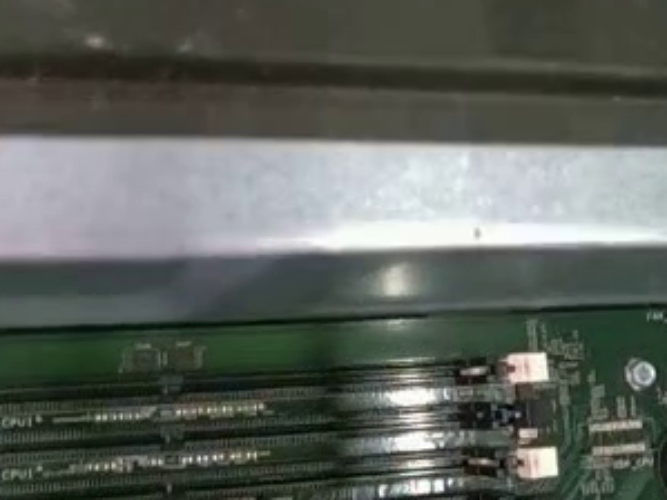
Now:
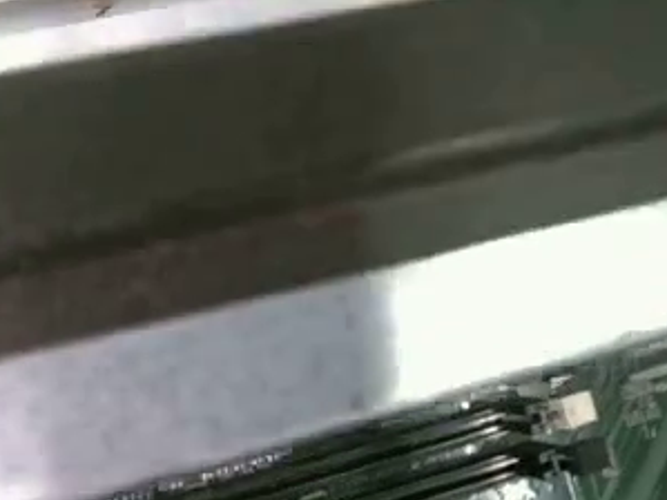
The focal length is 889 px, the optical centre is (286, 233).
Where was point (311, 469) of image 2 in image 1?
[280, 473]
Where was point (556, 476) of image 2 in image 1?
out of view
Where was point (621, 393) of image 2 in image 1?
[581, 463]
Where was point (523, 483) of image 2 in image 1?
out of view
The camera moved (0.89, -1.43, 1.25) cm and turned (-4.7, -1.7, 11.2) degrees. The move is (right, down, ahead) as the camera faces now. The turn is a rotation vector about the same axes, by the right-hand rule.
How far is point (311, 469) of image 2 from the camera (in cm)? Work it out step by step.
Match in image 1: (280, 473)
Lens distortion: small
With the camera's turn undone = (280, 473) rotated by (4.7, 1.7, -11.2) degrees = (345, 391)
Parallax in y = 391 - 469 = -78 px
Pixels from centre = 391 - 233 = 158 px
Depth = (focal length * move down - pixels from centre * move ahead) / parallax = (889 * (-1.43) - 158 * 1.25) / (-78) = (-1271.27 - 197.5) / (-78) = -1468.77 / (-78) = 18.8 cm
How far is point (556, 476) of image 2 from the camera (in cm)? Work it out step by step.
Match in image 1: out of view, so can't triangulate
Estimated depth ~ 19.6 cm
